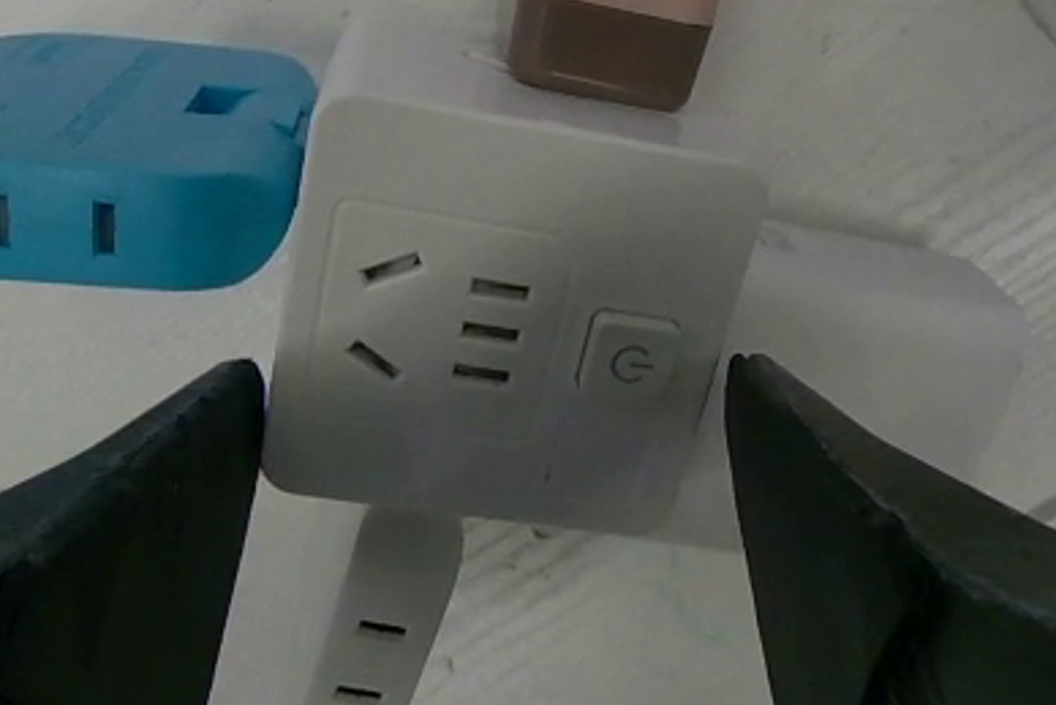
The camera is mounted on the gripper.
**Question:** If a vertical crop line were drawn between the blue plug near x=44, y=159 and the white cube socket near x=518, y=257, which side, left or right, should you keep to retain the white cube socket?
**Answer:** right

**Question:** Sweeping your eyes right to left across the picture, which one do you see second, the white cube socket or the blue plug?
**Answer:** the blue plug

